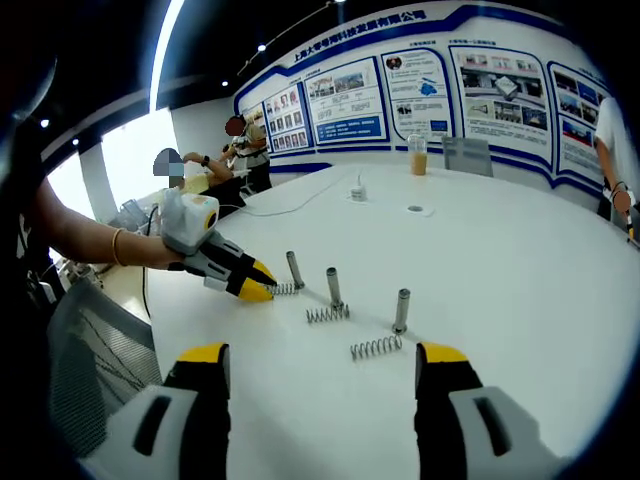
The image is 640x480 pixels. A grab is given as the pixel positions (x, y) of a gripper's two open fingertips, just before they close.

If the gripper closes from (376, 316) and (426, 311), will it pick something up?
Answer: Yes

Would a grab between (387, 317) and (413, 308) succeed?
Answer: Yes

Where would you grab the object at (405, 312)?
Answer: [[396, 296], [408, 334]]

